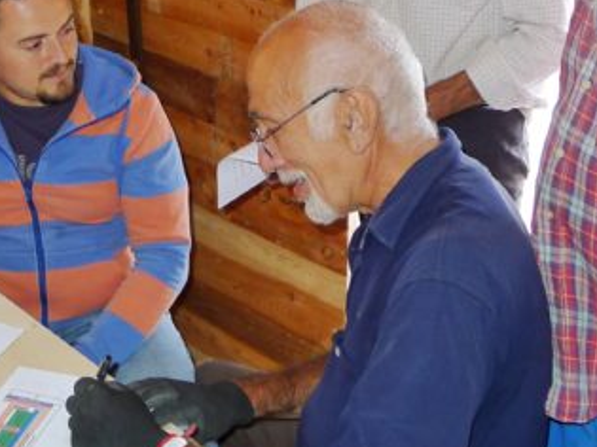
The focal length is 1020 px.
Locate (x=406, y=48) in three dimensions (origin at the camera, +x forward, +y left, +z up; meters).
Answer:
(1.37, -0.15, 0.24)

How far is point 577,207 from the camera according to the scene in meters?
1.43

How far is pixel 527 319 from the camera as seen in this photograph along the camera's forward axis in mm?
1316

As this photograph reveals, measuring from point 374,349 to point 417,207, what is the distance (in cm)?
19

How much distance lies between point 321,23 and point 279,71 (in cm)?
8

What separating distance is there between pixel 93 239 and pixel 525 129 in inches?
36.0

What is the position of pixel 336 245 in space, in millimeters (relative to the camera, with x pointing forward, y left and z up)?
(2844, -103, -57)

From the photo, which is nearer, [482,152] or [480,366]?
[480,366]

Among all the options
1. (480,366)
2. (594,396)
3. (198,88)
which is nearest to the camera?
(480,366)

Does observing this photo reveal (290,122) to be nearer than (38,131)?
Yes

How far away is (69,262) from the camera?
210 cm

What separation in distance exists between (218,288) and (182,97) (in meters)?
0.63

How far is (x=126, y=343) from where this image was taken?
200 centimetres

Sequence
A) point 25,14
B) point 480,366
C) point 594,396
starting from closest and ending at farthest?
point 480,366 < point 594,396 < point 25,14

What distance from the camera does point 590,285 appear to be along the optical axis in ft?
4.78

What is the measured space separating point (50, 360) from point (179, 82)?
5.51 ft

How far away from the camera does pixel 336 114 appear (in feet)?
4.40

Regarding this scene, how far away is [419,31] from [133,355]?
0.88 metres

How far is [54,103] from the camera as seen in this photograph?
1985mm

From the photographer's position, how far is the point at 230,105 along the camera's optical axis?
3028mm

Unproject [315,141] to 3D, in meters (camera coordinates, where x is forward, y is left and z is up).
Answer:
(1.36, -0.02, 0.11)

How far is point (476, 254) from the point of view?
4.12 ft

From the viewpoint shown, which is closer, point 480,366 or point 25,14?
point 480,366
